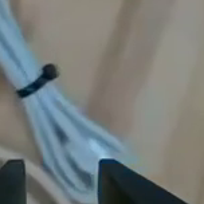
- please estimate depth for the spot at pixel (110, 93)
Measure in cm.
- about 19.7 cm
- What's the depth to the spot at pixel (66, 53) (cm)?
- about 18.7 cm
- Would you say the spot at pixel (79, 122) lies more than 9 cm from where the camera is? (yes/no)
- yes
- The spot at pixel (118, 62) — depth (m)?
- about 0.198 m
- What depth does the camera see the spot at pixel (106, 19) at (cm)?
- about 19.5 cm
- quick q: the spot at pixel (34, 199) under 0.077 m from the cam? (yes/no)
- no
